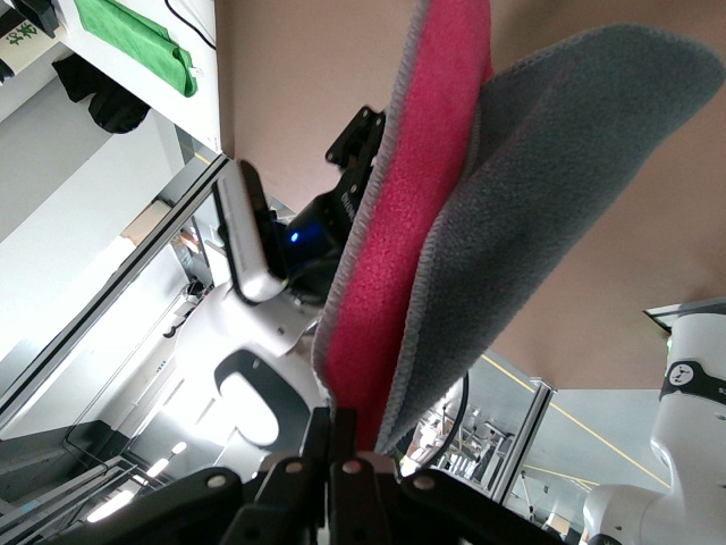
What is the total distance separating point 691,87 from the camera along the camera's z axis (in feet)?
0.603

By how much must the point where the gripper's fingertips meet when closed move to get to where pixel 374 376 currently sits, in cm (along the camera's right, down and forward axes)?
(1.4, -2.1, 0.5)

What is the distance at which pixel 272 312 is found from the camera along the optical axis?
315 millimetres

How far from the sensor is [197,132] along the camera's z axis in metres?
1.233

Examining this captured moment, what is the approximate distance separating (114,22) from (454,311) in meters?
1.169

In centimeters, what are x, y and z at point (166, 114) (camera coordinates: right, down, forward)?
(-57.2, -45.9, 124.9)

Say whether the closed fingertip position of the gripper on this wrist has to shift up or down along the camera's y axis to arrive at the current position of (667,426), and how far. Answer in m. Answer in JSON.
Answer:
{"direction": "down", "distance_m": 0.169}

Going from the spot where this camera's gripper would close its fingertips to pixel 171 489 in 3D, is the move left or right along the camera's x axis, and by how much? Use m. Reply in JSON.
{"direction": "left", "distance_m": 0.036}

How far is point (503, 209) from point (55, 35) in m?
1.492

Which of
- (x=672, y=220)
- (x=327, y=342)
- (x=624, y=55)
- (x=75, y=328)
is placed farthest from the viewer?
(x=75, y=328)

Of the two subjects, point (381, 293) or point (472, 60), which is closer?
point (381, 293)

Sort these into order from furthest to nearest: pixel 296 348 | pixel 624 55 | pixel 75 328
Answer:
pixel 75 328, pixel 296 348, pixel 624 55

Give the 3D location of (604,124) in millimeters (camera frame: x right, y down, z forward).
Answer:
(100, -63, 182)

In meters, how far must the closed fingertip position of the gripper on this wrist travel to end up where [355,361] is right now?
0.028

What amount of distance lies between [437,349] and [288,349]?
0.536ft

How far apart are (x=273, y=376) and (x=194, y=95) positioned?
973 mm

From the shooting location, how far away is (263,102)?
36.40 inches

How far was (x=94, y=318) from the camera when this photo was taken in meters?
1.164

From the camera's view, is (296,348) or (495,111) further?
(296,348)

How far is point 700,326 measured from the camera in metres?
0.707

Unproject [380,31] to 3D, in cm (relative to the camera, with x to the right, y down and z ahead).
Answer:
(2.1, -34.0, 61.1)

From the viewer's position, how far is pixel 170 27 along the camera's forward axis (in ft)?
2.925

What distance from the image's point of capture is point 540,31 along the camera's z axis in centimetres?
49.0

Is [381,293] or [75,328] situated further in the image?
[75,328]

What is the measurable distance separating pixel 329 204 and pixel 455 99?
0.435 feet

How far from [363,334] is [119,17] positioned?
1.126m

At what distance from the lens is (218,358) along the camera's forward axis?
330mm
